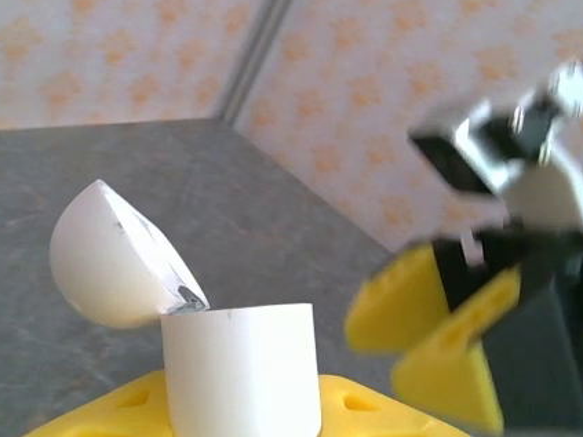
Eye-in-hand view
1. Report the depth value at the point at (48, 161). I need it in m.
roughly 0.579 m
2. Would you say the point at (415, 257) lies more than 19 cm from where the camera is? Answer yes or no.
yes
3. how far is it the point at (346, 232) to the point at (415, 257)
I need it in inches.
roughly 19.5 in
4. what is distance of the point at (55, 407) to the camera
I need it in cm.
roughly 35.6 cm
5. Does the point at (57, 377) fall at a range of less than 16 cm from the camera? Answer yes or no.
no
